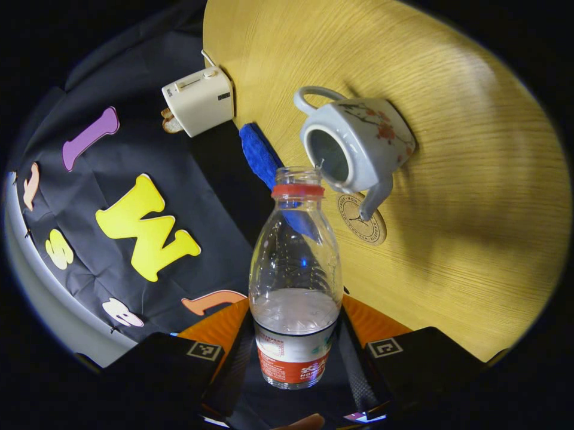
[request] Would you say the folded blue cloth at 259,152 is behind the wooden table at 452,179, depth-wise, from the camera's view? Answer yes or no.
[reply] yes
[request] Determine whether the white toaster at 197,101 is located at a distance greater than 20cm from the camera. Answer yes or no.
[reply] yes
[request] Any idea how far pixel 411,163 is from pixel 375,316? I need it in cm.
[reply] around 12.9cm
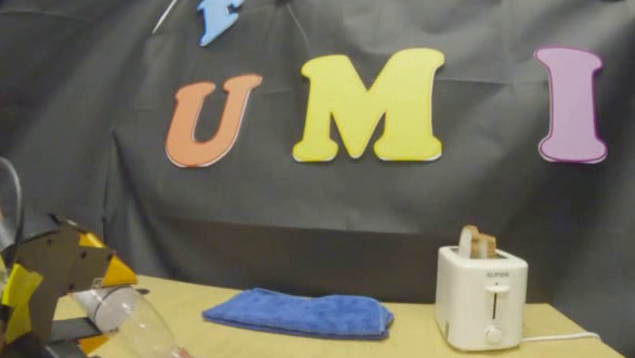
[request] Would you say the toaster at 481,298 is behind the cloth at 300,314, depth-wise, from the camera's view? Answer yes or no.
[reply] no
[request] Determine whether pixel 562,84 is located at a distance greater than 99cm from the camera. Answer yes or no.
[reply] no
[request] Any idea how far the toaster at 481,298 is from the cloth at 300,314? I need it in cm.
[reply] around 34.5cm
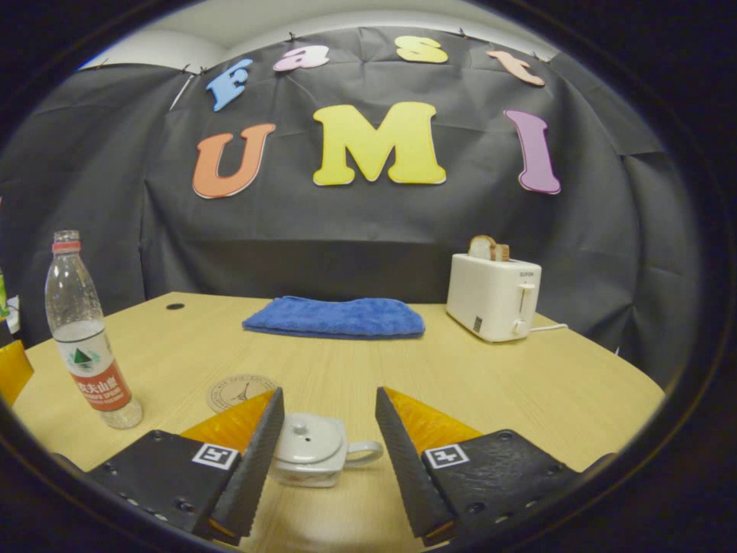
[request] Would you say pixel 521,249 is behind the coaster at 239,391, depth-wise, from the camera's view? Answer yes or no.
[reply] yes
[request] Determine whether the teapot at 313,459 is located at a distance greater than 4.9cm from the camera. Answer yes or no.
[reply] yes
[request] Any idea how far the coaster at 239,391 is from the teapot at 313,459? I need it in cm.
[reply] around 18.7cm
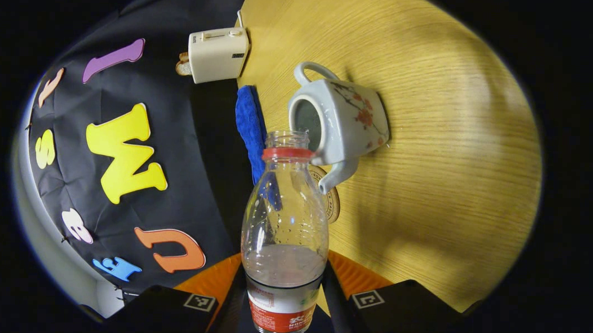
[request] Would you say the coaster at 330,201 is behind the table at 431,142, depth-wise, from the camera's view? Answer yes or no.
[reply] yes
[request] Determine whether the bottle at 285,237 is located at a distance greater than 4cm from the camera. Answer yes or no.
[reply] yes
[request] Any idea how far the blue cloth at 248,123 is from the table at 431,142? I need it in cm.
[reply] around 39.6cm
